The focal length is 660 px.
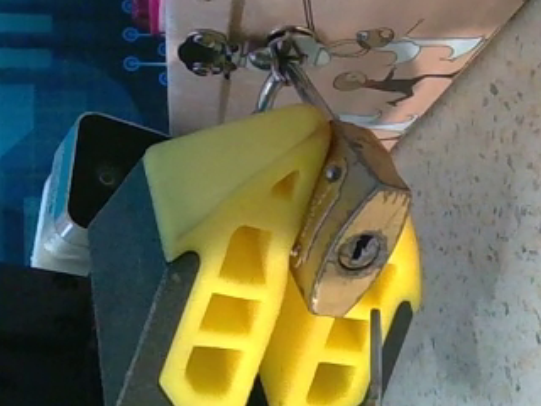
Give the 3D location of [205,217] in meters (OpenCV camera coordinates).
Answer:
(-0.011, 0.003, 0.120)

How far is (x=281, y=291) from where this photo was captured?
0.130 meters

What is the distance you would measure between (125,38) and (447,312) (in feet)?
2.192

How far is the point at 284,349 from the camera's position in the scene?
0.141 meters

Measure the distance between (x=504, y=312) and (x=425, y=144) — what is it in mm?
76

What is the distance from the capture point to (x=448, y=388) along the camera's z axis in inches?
8.57

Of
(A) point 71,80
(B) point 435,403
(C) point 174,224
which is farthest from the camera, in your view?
(A) point 71,80

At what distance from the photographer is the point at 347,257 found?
121mm

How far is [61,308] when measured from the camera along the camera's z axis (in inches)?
6.59

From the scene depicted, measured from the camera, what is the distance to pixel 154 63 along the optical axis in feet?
2.625

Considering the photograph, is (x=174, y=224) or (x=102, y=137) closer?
(x=174, y=224)

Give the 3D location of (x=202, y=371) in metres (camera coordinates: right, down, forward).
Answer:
(-0.013, 0.033, 0.131)

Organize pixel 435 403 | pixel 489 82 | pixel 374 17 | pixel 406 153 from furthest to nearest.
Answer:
pixel 406 153 > pixel 435 403 > pixel 489 82 > pixel 374 17

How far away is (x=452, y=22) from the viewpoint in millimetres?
162

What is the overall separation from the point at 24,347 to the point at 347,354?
0.074 metres

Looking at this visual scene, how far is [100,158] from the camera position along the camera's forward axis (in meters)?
0.206

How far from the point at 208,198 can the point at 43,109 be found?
69.8 centimetres

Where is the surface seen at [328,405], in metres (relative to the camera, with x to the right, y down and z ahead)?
(0.013, 0.044, 0.142)

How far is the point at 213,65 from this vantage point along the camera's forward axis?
16.7cm

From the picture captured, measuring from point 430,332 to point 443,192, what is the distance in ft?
0.175

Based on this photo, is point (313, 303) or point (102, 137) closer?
point (313, 303)

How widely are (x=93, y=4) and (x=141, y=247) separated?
0.739 metres

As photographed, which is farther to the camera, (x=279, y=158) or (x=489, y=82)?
(x=489, y=82)
